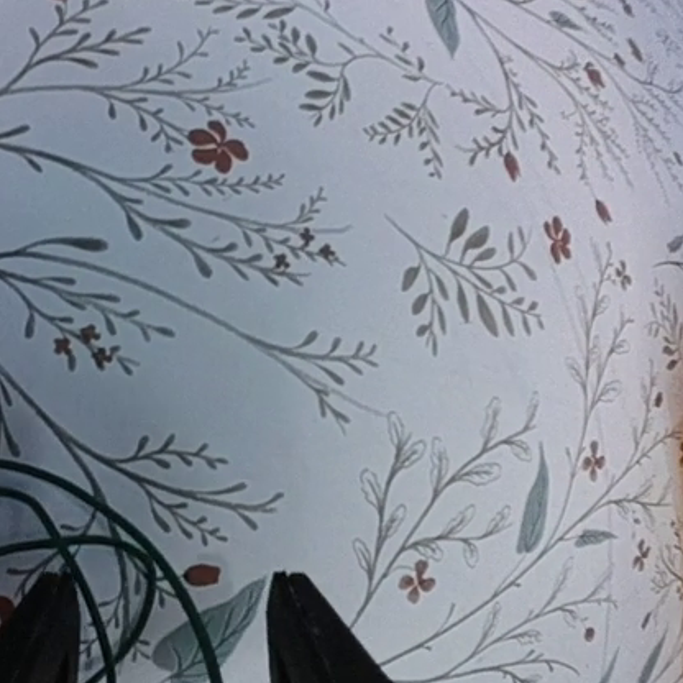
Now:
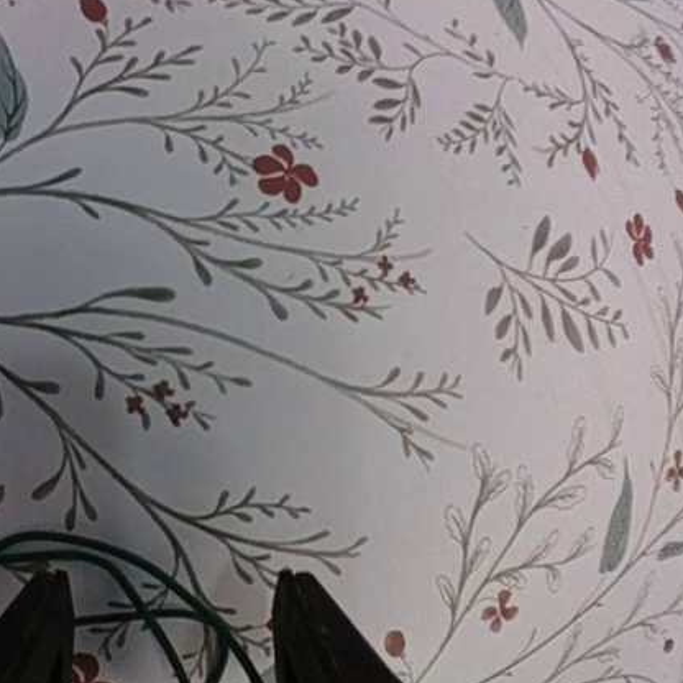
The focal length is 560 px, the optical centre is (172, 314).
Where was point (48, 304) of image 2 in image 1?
out of view
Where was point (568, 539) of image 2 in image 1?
[485, 515]
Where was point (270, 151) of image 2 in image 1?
[205, 126]
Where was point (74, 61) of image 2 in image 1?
[33, 31]
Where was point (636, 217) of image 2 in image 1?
[554, 219]
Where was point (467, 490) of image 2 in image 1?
[382, 455]
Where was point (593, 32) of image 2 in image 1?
[524, 51]
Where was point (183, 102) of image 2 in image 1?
[128, 76]
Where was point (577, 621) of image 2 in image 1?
[495, 599]
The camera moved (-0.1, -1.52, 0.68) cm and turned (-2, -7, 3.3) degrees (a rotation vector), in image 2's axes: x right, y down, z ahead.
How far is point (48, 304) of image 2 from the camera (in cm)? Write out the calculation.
Match in image 1: out of view, so can't triangulate
Depth: about 11.6 cm
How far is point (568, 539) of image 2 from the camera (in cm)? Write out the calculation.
Match in image 1: (485, 515)
Lens distortion: too large to triangulate
Depth: about 12.2 cm
